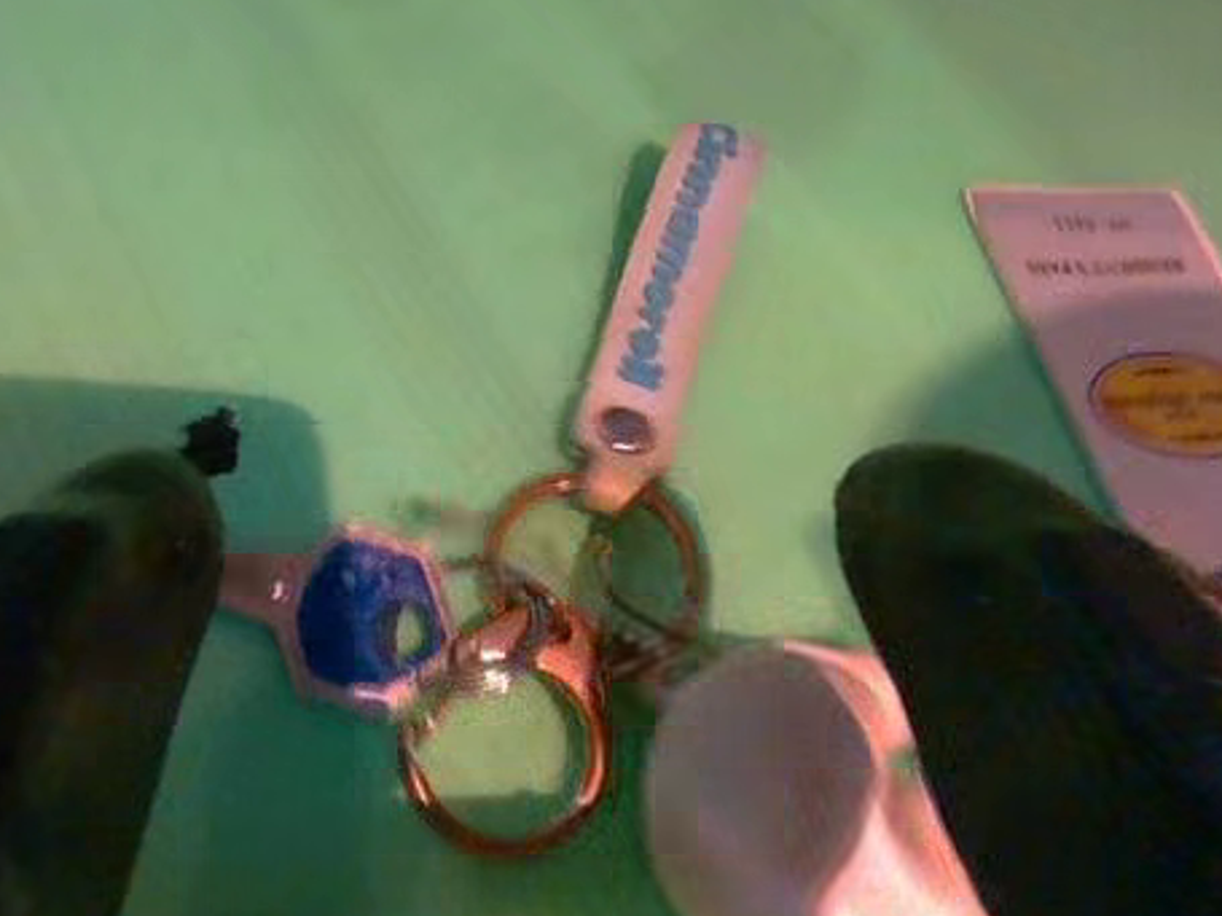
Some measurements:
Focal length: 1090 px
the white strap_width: 1.6 centimetres
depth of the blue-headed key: 14.3 centimetres
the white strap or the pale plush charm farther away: the white strap
